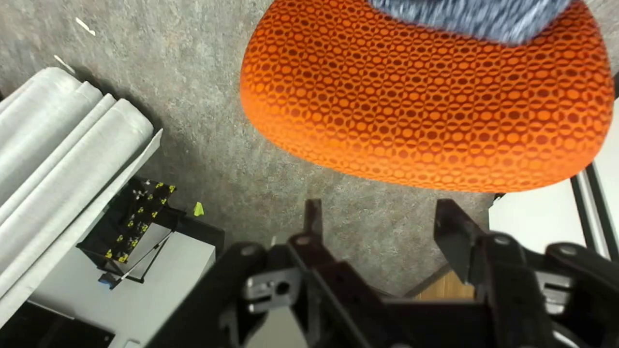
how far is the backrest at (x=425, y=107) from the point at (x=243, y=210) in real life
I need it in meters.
about 2.25 m
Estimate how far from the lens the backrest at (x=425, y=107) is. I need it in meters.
about 0.46 m
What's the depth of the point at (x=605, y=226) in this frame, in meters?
about 1.05 m
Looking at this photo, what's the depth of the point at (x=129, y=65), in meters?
about 1.82 m
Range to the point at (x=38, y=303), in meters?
about 2.17 m
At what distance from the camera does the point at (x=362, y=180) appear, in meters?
about 1.94 m
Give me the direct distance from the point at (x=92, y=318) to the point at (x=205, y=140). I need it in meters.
about 1.36 m
